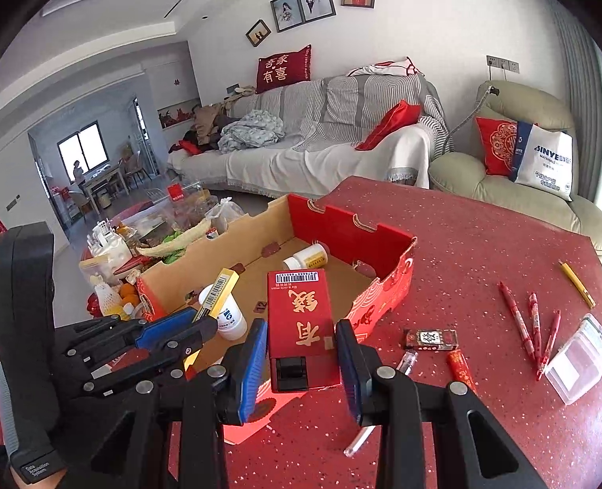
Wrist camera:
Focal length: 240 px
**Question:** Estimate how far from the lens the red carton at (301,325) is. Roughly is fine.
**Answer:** 0.12 m

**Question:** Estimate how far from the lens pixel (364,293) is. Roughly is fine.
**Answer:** 0.21 m

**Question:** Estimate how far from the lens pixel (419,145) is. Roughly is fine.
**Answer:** 0.92 m

